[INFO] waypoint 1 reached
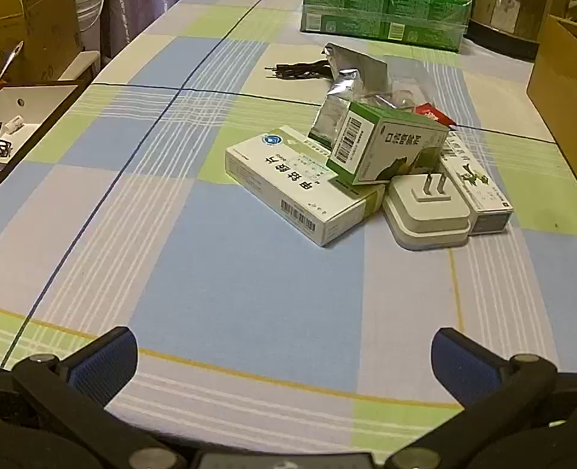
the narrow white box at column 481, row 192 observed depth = 35.6 centimeters.
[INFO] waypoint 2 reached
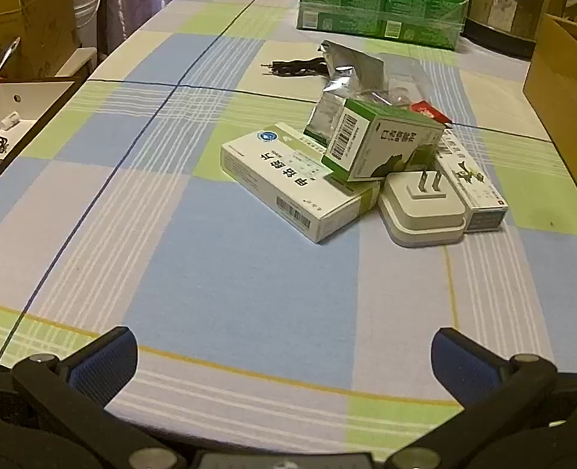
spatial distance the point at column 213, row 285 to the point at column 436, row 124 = 23.1 centimeters.
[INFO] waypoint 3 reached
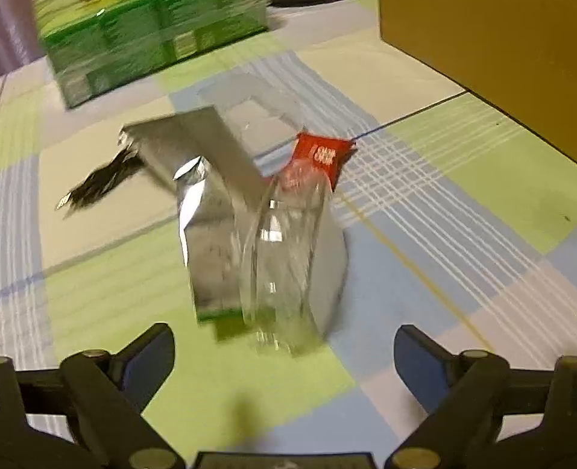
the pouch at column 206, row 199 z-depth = 24.7 centimeters.
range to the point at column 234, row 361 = 23.4 centimeters.
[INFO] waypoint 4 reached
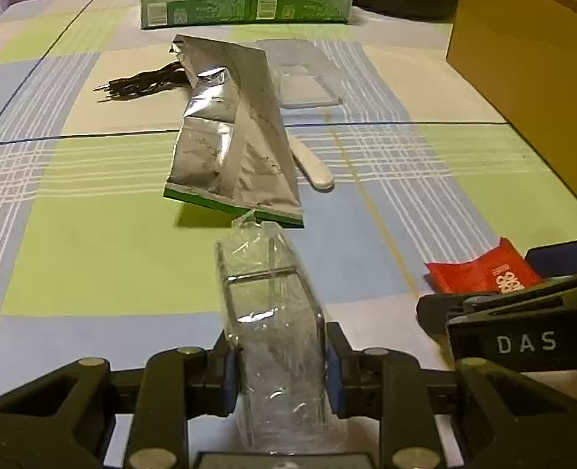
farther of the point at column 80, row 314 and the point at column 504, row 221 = The point at column 504, row 221.
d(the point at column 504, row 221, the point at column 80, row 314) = 26.3 centimeters.
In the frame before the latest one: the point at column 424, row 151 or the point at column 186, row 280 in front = The point at column 186, row 280.
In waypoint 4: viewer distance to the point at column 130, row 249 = 23.8 centimeters.
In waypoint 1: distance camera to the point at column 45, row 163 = 39.3 centimeters.
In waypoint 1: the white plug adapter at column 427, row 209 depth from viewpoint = 33.1 centimeters.
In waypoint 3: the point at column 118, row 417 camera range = 7.2 centimeters.
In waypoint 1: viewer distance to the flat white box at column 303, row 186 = 34.6 centimeters.
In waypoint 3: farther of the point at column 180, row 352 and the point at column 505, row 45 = The point at column 505, row 45.
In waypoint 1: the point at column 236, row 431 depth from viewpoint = 23.0 centimeters.
